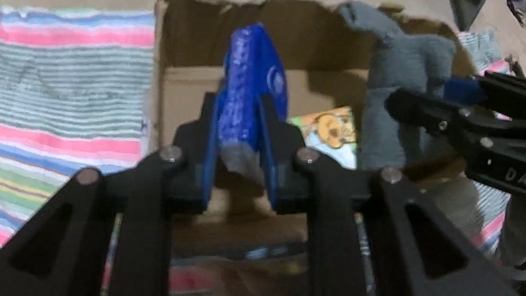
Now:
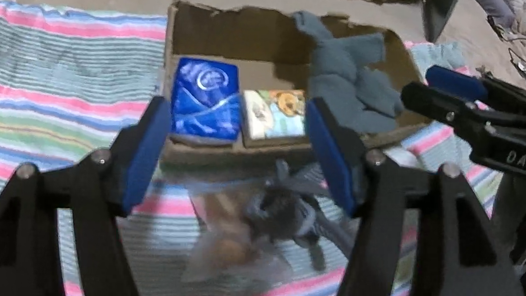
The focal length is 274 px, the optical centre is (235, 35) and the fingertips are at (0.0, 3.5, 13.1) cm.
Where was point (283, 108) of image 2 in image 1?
[326, 138]
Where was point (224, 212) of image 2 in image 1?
out of view
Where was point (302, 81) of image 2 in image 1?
[349, 94]
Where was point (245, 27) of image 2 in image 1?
[270, 25]
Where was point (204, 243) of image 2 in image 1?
out of view
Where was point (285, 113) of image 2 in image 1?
[329, 144]
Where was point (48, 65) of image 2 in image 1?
[9, 86]
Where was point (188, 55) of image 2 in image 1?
[189, 67]
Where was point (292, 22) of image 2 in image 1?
[337, 16]
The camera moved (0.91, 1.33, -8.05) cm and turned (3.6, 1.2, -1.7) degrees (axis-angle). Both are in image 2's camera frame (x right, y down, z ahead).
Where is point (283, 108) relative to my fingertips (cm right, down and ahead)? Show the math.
Match in image 1: (326, 138)
Lens distortion: too large to triangulate
Estimated depth: about 22.8 cm
Right of the camera: about 4.2 cm
Down from the camera: about 6.3 cm
From the fingertips = (right, down, depth) - fingertips = (4.2, 6.3, 22.8) - (0.0, 3.5, 13.1) = (4.2, 2.8, 9.7) cm
Would the fingertips close on that exact spot? no
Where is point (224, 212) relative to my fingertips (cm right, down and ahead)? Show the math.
Match in image 1: out of view, so can't triangulate
Estimated depth: about 16.1 cm
Right of the camera: about -0.8 cm
Down from the camera: about 12.3 cm
From the fingertips = (right, down, depth) - fingertips = (-0.8, 12.3, 16.1) - (0.0, 3.5, 13.1) = (-0.8, 8.8, 3.0) cm
Would the fingertips close on that exact spot? no
